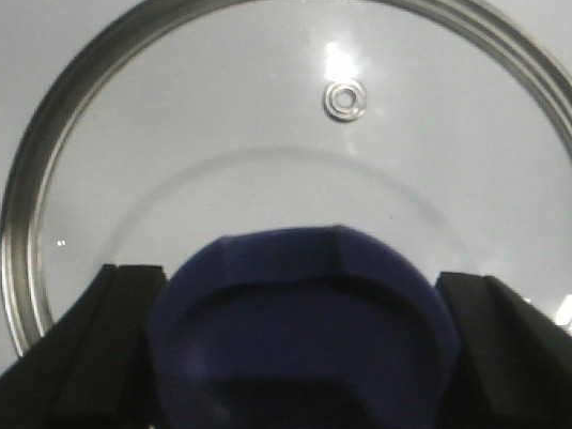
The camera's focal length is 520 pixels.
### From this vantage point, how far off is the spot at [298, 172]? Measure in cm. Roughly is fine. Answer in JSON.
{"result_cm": 22}

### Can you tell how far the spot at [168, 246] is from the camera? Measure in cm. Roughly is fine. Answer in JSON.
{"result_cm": 22}

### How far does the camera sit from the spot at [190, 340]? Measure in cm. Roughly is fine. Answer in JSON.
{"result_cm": 8}

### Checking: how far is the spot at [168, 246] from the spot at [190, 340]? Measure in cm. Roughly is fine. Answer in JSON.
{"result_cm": 15}

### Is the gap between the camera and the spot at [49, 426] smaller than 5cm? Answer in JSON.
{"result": false}

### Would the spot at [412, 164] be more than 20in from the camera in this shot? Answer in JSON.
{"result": false}

